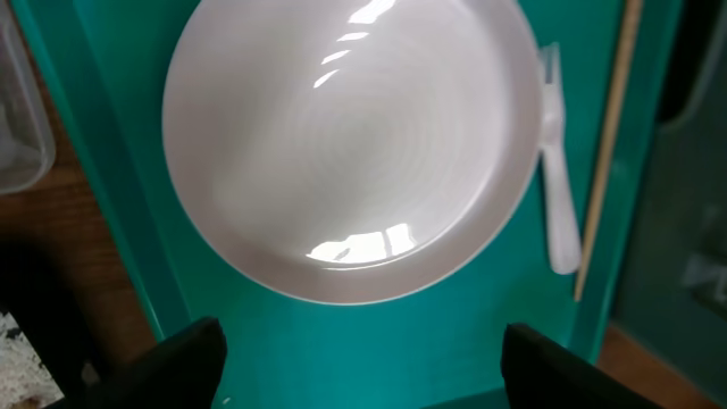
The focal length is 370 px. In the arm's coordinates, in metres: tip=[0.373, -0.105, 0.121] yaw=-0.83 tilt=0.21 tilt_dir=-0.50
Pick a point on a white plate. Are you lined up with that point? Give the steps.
White plate: at (352, 107)
Where the gripper would land: (321, 186)
Gap right in the picture ≈ 0.018 m
Gap up in the picture ≈ 0.042 m
Picture right, in the arm's axes = (cos(yaw), sin(yaw)) = (cos(-0.83), sin(-0.83)) = (0.675, -0.738)
Picture up, in the arm's axes = (-sin(yaw), cos(yaw)) = (0.738, 0.675)
Move = gap right * picture right + gap up * picture up = 0.018 * (0.675, -0.738) + 0.042 * (0.738, 0.675) = (0.043, 0.015) m
Goal = tip + move = (0.373, -0.105) + (0.043, 0.015) = (0.416, -0.090) m
Distance to move = sqrt(0.043^2 + 0.015^2) = 0.046 m
Lined up (within 0.02 m)? 0.046 >= 0.02, so no
